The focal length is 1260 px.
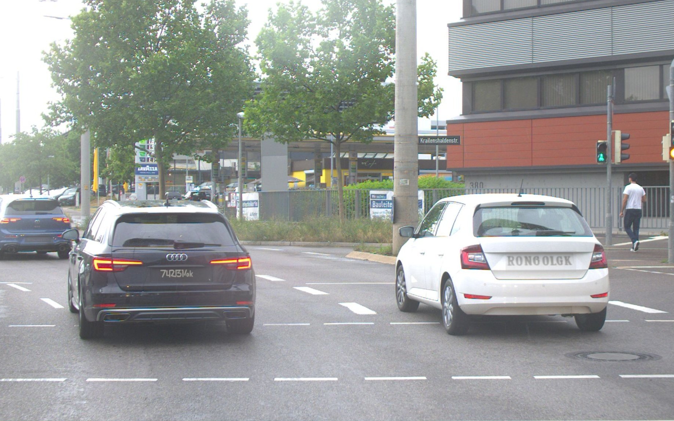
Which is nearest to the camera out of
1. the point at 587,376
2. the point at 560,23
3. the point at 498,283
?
the point at 587,376

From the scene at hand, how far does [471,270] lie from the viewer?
12.5 meters

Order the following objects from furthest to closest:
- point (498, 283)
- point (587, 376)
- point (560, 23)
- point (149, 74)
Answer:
point (560, 23)
point (149, 74)
point (498, 283)
point (587, 376)

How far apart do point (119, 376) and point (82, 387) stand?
918 millimetres

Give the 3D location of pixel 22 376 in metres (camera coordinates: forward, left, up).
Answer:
(10.51, 2.62, -1.37)

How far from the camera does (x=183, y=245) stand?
38.7 feet

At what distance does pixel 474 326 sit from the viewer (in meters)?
12.4

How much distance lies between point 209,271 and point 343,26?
1069 inches

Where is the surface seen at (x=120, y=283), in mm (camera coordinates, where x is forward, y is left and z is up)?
(11784, 2018, -680)

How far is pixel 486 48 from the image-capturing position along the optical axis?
51.3 m

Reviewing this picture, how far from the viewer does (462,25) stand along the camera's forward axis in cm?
5208

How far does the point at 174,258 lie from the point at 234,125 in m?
33.9

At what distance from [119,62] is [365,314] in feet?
95.6

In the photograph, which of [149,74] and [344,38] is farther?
[149,74]

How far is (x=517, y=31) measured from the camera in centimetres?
5006

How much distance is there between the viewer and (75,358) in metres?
11.6

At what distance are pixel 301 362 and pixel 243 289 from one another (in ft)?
3.62

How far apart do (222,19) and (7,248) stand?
2028 centimetres

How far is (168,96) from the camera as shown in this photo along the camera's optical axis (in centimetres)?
4337

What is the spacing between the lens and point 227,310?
11998mm

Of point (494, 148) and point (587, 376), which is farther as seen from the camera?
point (494, 148)

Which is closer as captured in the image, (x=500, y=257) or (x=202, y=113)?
(x=500, y=257)

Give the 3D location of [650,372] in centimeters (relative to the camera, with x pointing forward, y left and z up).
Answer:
(1044, -259, -133)
